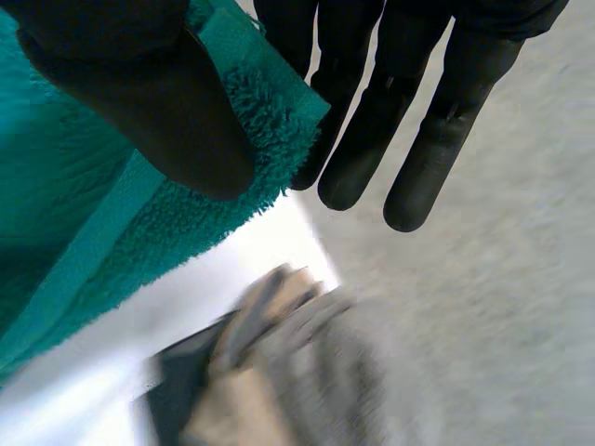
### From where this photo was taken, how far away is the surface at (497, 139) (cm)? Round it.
56 cm

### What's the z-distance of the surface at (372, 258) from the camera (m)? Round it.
0.70 m

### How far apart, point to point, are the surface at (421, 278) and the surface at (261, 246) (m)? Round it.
0.33 m

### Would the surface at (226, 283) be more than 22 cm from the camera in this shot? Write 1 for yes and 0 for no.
1

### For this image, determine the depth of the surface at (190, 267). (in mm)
378 mm

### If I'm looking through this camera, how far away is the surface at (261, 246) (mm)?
490 mm

